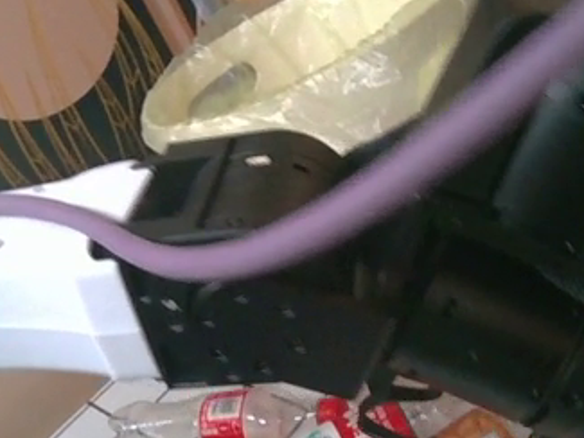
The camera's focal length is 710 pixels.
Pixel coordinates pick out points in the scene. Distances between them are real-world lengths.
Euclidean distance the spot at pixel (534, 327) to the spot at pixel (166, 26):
845 millimetres
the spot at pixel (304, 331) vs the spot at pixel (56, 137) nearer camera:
The spot at pixel (304, 331)
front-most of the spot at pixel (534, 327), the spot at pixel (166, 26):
The spot at pixel (534, 327)
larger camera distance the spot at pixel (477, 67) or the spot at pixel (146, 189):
The spot at pixel (146, 189)
